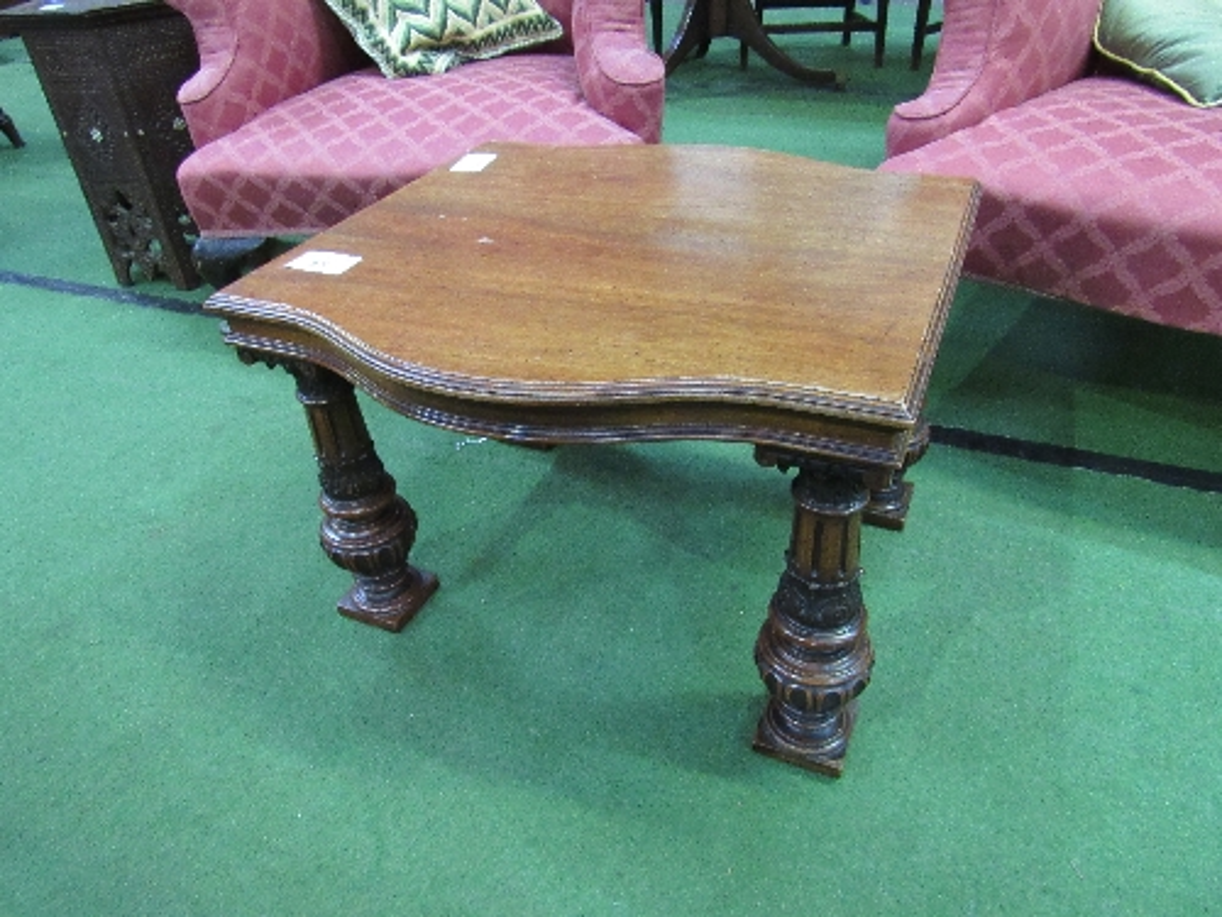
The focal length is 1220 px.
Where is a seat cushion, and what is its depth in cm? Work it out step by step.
Pixel: (380, 143)
Edge pixels: (184, 191), (575, 89)
Size in pixels = √((575 − 184)² + (191 − 89)²) = 404 px
Actual size ≈ 59.5 cm
Distance = focal length × actual size ÷ size in pixels = 1220 × 59.5 ÷ 404 = 179.7 cm
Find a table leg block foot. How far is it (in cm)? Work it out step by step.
Pixel: (810, 749)
Edge pixels: (753, 739), (846, 744)
Size in pixels = √((846 − 753)² + (744 − 739)²) = 93 px
Actual size ≈ 9.6 cm
Distance = focal length × actual size ÷ size in pixels = 1220 × 9.6 ÷ 93 = 125.9 cm
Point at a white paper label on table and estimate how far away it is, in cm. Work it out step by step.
Pixel: (323, 262)
Edge pixels: (284, 265), (360, 257)
Size in pixels = √((360 − 284)² + (265 − 257)²) = 76 px
Actual size ≈ 7.9 cm
Distance = focal length × actual size ÷ size in pixels = 1220 × 7.9 ÷ 76 = 126.8 cm
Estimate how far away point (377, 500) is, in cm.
137.8
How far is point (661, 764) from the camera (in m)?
1.281
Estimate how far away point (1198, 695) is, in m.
1.307
